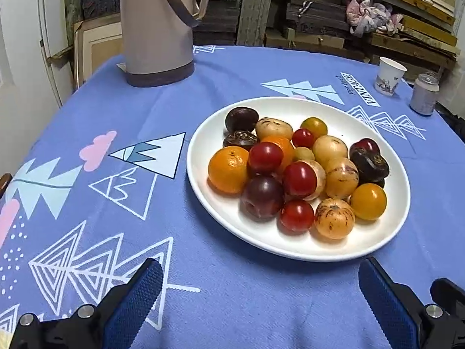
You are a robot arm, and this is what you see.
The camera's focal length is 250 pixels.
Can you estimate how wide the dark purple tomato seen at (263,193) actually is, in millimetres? 37 mm.
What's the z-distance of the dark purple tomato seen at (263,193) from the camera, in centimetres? 21 cm.
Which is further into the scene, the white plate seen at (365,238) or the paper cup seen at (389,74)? The paper cup.
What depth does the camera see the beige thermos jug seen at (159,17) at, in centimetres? 34 cm.
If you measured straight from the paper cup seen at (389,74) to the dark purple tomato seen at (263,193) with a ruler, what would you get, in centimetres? 50 cm.
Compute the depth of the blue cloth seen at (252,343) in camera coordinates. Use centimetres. 16 cm.
